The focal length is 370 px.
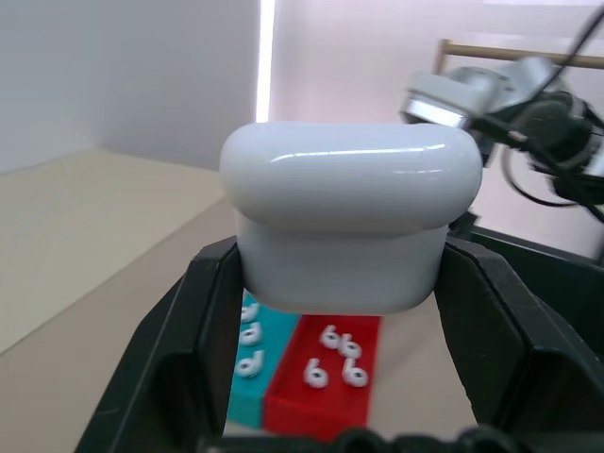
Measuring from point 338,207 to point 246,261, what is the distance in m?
0.030

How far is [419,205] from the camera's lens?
0.237 feet

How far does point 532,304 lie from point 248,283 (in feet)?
0.203

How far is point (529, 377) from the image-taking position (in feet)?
0.200

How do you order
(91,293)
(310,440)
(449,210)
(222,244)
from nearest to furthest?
(310,440), (449,210), (222,244), (91,293)

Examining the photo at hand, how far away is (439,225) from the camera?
0.252 feet

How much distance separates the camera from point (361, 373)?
0.305 meters

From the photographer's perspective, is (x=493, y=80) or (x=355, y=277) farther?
(x=493, y=80)

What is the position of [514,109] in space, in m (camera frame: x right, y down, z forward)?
(0.174, -0.098, 0.301)

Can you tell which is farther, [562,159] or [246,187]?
[562,159]

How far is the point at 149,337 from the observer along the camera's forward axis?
0.064 metres

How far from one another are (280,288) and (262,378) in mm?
239

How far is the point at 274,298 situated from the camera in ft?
0.304

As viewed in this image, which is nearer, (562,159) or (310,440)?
(310,440)

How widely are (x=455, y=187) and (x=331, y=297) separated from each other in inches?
1.53

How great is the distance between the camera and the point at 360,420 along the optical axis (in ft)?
0.889

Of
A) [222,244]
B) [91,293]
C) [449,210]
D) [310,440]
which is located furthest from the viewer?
[91,293]

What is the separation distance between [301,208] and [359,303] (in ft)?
0.105

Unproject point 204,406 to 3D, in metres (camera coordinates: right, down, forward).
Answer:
(-0.018, 0.032, 0.067)

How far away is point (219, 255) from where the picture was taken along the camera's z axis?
8.7 centimetres

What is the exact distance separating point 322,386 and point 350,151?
26.3cm

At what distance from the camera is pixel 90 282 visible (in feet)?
1.332

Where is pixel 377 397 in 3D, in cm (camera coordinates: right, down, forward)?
(6.0, 13.5, 29.2)
